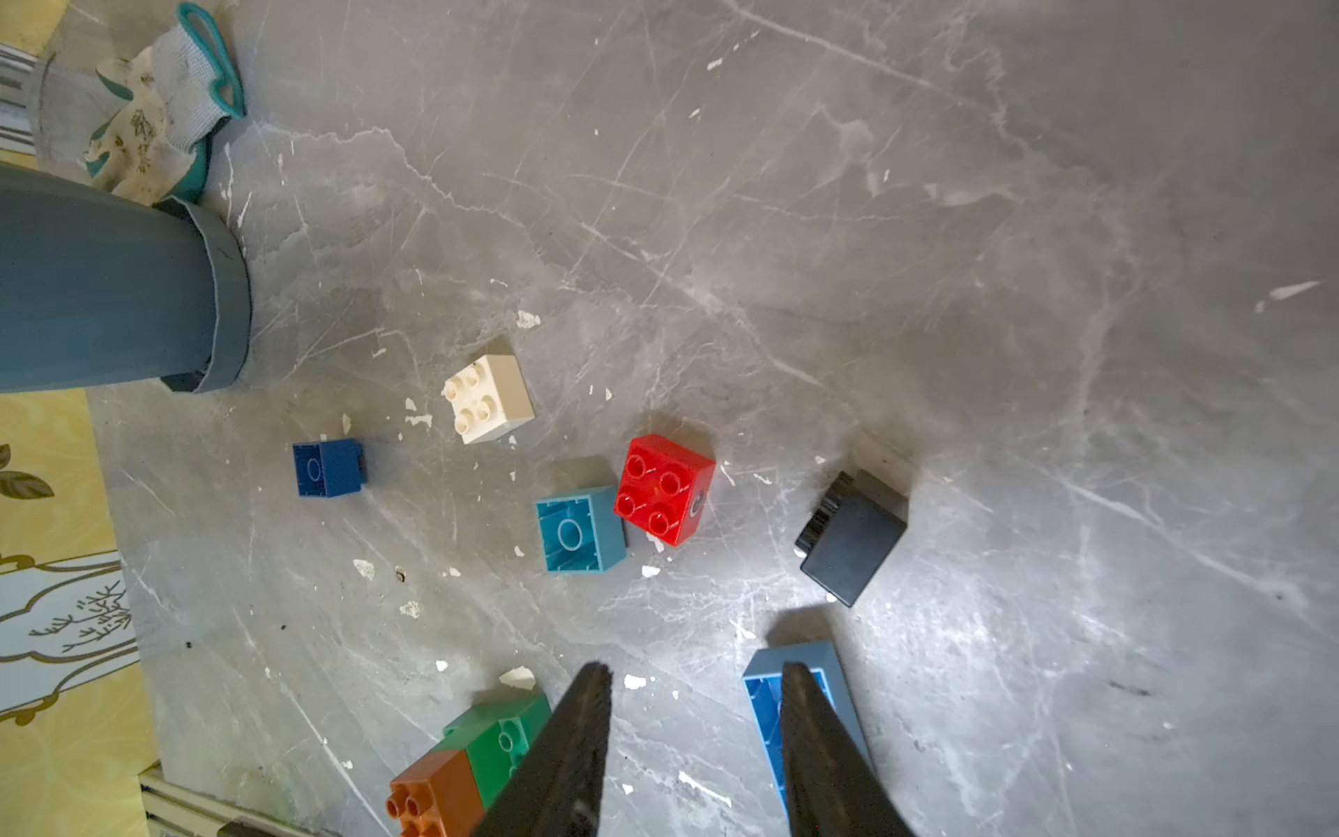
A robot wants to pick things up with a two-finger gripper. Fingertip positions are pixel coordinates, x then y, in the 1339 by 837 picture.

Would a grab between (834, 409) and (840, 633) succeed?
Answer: Yes

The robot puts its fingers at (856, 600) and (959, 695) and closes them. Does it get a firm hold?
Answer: No

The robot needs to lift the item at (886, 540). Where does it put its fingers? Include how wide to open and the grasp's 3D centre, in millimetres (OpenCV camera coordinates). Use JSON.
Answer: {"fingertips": [[795, 481], [912, 565]], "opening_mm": 47, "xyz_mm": [60, 34, 171]}

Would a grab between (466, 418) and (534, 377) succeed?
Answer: Yes

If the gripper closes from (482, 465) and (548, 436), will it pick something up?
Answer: No

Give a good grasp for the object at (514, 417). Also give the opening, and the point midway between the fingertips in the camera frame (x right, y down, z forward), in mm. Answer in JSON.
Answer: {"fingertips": [[487, 346], [502, 453]], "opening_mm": 52, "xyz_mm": [-98, -10, 243]}

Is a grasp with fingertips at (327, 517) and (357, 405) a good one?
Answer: Yes

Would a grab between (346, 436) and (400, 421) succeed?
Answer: No

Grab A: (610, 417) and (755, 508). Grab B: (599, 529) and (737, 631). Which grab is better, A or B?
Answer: A

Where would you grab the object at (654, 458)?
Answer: [[619, 460], [726, 511]]

